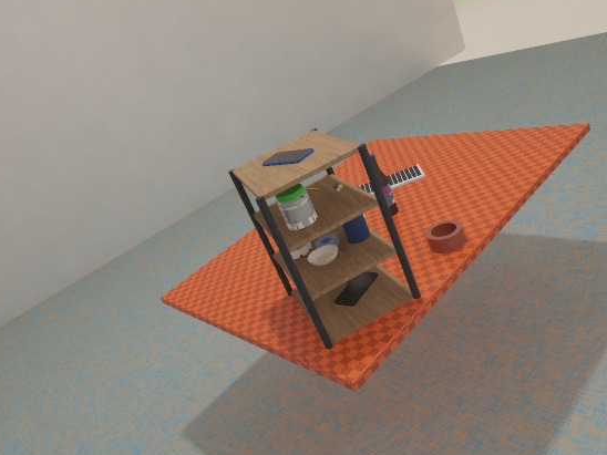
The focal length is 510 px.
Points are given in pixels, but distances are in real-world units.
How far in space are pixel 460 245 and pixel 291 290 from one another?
1.731 ft

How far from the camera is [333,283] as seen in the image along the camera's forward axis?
4.189 feet

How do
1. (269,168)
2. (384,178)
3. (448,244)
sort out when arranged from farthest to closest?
(384,178), (448,244), (269,168)

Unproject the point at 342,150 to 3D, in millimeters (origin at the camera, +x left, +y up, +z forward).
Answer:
(-94, 185, 1217)

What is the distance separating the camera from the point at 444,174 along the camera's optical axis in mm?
1967

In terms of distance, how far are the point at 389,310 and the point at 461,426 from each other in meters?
0.71

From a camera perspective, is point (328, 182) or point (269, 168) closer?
point (269, 168)

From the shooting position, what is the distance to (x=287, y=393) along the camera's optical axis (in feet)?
7.41

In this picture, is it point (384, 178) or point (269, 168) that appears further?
point (384, 178)

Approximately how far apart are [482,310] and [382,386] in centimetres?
56.4

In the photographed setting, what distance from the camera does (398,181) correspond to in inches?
80.58

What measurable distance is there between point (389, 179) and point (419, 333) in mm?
707

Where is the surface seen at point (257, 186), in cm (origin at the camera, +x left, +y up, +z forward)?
(11.1, 9.9, 122.8)

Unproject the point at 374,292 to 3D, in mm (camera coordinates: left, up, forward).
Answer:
(-200, -183, 1436)

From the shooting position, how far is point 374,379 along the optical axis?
213.3cm

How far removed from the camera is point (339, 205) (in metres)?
1.31

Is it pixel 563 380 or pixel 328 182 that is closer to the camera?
pixel 328 182

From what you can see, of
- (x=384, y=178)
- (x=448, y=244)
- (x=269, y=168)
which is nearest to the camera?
(x=269, y=168)

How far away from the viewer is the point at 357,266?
4.288ft

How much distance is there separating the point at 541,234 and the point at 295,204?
179.3cm

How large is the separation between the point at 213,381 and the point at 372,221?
4.135ft

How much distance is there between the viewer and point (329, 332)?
4.451 ft

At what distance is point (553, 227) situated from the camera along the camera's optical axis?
257.6cm
